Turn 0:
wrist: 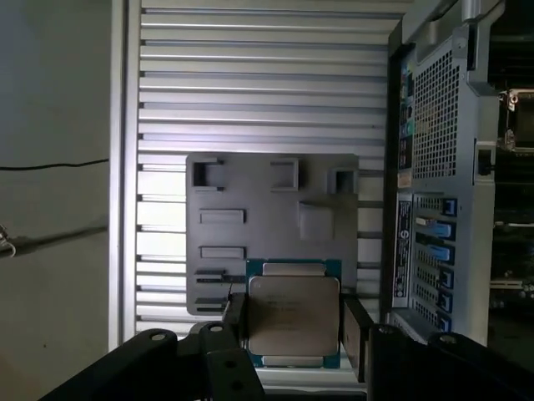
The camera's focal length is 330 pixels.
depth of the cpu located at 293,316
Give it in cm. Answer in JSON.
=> {"result_cm": 15.6}
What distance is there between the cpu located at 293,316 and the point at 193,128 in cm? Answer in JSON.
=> {"result_cm": 32.4}
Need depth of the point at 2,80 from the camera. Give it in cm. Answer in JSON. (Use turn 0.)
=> {"result_cm": 125.6}
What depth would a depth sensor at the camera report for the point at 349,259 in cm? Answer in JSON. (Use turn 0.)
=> {"result_cm": 42.0}
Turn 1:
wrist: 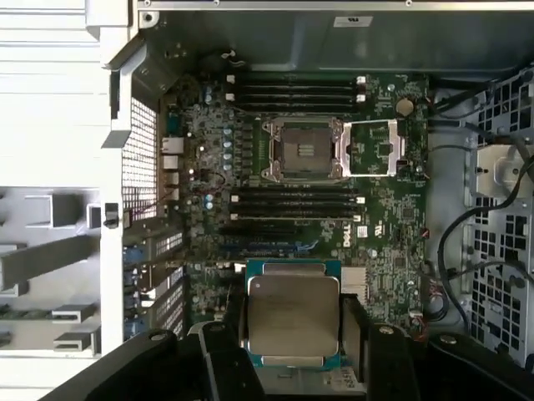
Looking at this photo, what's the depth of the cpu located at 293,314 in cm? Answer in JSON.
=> {"result_cm": 15.6}
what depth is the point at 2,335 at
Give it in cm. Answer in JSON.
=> {"result_cm": 41.6}
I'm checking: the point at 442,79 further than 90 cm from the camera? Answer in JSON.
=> {"result": false}
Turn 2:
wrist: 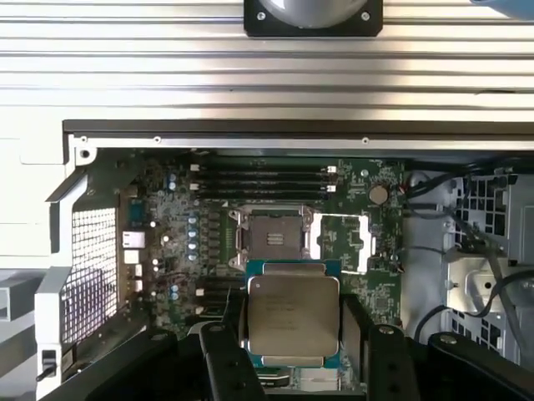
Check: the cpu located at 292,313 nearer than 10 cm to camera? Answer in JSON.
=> {"result": false}
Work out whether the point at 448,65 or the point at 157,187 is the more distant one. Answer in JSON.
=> {"result": "point at 157,187"}
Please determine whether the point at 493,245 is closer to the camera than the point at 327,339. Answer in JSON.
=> {"result": false}
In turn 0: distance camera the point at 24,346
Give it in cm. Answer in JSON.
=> {"result_cm": 130.3}
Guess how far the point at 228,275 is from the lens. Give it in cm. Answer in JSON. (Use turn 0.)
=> {"result_cm": 42.2}
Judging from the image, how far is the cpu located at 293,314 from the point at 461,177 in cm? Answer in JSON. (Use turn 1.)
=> {"result_cm": 34.4}
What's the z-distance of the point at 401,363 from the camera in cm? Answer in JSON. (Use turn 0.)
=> {"result_cm": 9.7}
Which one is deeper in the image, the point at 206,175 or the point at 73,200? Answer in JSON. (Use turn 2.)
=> {"result": "point at 206,175"}
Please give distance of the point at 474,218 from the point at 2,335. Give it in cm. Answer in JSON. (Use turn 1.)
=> {"result_cm": 60.7}
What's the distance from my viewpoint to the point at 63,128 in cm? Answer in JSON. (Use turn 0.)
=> {"result_cm": 125.6}
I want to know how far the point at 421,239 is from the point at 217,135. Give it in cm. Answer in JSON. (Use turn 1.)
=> {"result_cm": 27.0}
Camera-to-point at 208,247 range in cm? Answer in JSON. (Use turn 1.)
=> {"result_cm": 39.3}
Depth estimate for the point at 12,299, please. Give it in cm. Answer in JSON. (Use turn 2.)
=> {"result_cm": 36.0}
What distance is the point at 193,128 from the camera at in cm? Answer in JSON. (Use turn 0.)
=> {"result_cm": 42.2}
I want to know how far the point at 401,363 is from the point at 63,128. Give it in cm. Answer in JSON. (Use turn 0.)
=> {"result_cm": 146.4}
